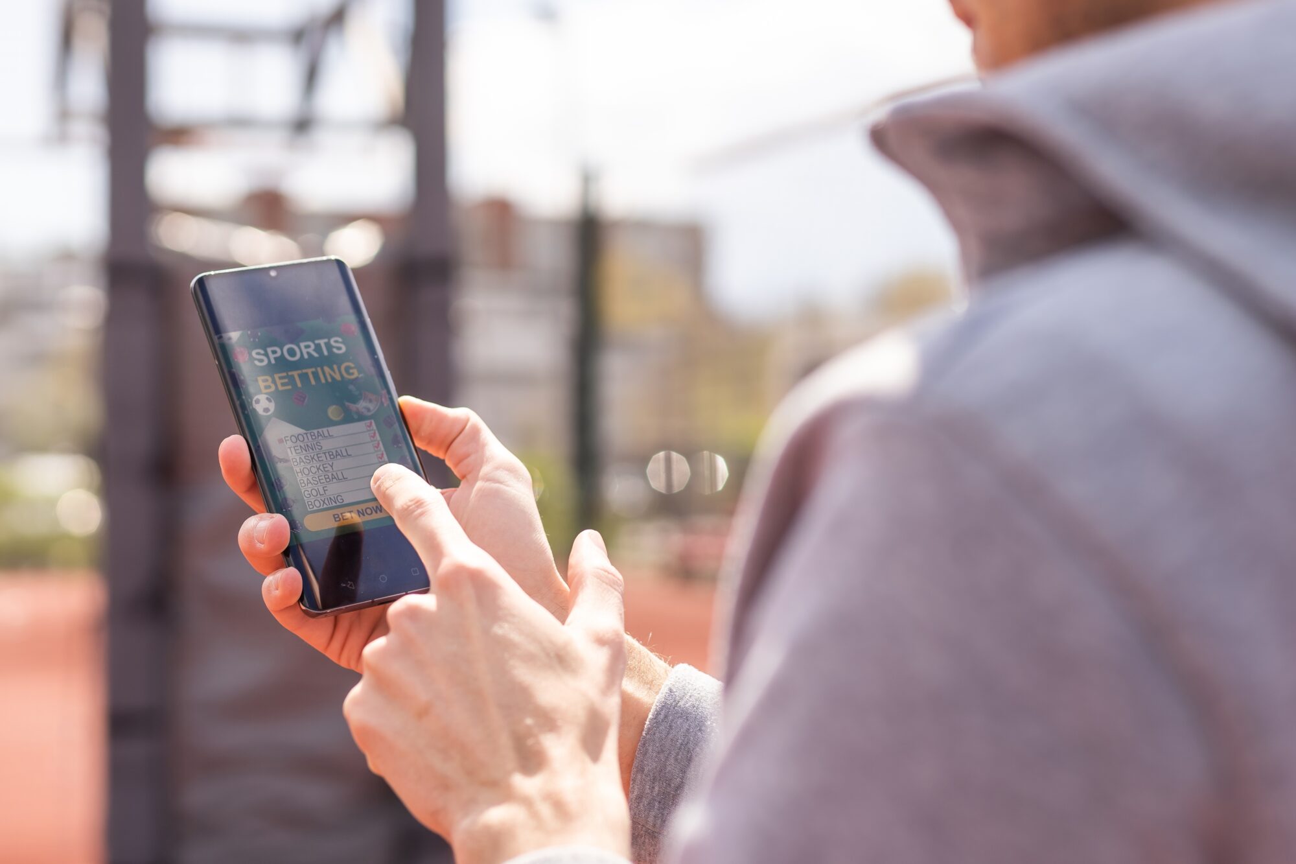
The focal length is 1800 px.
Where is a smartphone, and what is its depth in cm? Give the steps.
Location: (315, 422)
Opposite edges: (266, 266), (372, 603)
Span in pixels = sqrt((372 - 266)^2 + (603 - 266)^2) = 353 px
Actual span: about 15.0 cm
Distance = focal length * actual span / span in pixels = 1800 * 15.0 / 353 = 76.5 cm
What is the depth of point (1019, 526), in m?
0.44
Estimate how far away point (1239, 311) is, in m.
0.45
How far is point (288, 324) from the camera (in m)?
0.79
